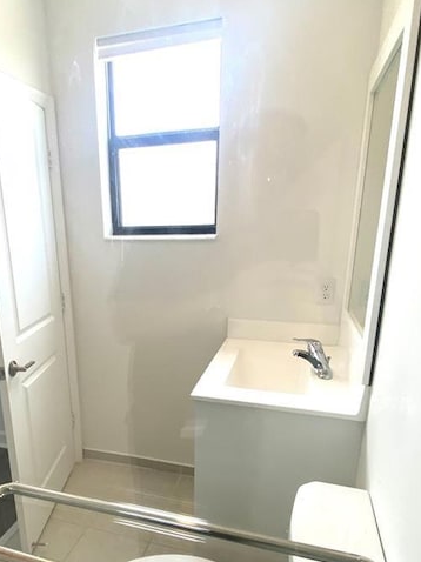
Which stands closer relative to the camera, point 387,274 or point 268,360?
point 387,274

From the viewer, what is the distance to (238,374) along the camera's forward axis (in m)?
1.61

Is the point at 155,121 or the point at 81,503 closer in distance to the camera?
the point at 81,503

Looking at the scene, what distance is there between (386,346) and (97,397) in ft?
4.80

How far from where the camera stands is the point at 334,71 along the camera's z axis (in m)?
1.67

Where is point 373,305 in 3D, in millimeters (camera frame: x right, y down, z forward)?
(441, 84, 1142)

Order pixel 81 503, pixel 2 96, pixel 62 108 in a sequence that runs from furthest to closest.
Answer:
pixel 62 108 > pixel 2 96 > pixel 81 503

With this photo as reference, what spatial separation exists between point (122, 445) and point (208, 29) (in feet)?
6.26

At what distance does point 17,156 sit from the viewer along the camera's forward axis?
154cm

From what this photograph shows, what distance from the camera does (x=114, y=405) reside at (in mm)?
1939

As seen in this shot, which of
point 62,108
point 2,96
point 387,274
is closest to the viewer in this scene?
point 387,274

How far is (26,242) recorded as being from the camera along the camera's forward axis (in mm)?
1565

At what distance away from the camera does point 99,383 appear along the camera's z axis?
76.2 inches

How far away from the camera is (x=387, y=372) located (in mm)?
995

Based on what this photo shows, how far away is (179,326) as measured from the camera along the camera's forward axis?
186cm

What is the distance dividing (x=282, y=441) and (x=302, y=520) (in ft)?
1.15

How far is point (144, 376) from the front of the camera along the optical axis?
1.91 metres

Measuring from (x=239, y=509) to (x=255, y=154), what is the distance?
140cm

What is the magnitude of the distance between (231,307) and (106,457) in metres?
1.06

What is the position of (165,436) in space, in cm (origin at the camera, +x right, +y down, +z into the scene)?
(-24, 83, 191)

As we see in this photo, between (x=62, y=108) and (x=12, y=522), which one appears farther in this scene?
(x=62, y=108)

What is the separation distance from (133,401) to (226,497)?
798 mm

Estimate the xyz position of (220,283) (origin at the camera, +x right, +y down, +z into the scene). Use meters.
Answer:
(0.03, 0.03, 1.83)
